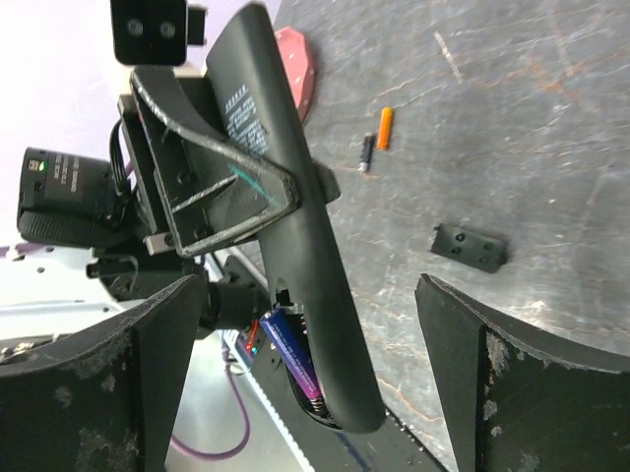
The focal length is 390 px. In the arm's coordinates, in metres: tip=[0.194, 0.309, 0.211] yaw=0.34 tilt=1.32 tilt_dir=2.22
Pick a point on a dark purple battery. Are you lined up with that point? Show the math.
Dark purple battery: at (279, 331)
Spot straight below the gripper: (307, 283)
Gap right in the picture: about -0.010 m
Gap up in the picture: about -0.018 m
Picture right, in the arm's axes = (cos(yaw), sin(yaw)) = (cos(0.34), sin(0.34)) = (0.943, 0.333)
Picture up, in the arm's axes = (-sin(yaw), cos(yaw)) = (-0.333, 0.943)
Move = gap right * picture right + gap up * picture up = -0.010 * (0.943, 0.333) + (-0.018) * (-0.333, 0.943) = (-0.003, -0.020) m
New position = tip + move = (0.194, 0.309) + (-0.003, -0.020) = (0.191, 0.289) m
Distance to move = sqrt((-0.003)^2 + (-0.020)^2) = 0.02022 m
Lined up (within 0.02 m)? 0.02022 >= 0.02, so no
